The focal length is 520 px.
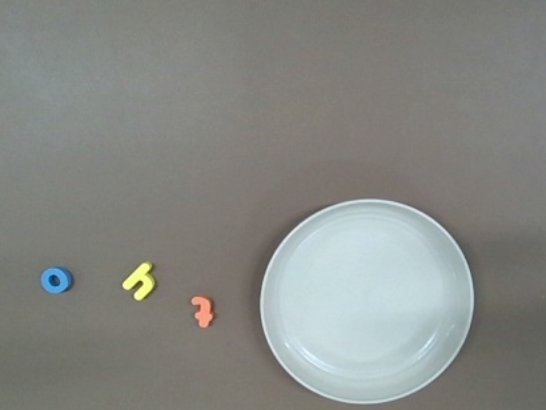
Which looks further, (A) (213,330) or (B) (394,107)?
(A) (213,330)

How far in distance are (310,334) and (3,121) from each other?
1.117ft

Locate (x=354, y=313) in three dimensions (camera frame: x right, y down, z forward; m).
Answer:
(0.079, 0.105, 0.486)

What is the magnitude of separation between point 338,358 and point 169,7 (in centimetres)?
35.5

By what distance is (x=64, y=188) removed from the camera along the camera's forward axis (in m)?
0.496

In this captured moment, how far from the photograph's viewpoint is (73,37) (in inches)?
18.86

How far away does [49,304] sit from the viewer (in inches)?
20.06

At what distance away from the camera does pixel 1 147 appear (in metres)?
0.495

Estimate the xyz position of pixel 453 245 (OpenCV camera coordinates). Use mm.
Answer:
(164, 37, 454)

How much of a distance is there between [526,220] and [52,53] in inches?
17.91

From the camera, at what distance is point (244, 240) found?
489 millimetres

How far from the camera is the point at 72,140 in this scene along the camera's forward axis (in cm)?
49.0

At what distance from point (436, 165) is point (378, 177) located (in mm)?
54

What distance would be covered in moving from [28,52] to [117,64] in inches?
3.06

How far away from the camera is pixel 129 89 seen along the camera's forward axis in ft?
1.577

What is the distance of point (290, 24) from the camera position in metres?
0.464

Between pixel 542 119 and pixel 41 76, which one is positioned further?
pixel 41 76

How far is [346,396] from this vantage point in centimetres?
48.0

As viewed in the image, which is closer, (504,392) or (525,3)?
(525,3)

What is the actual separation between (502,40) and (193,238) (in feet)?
1.091

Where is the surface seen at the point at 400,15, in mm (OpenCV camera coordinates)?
(112, -165, 456)
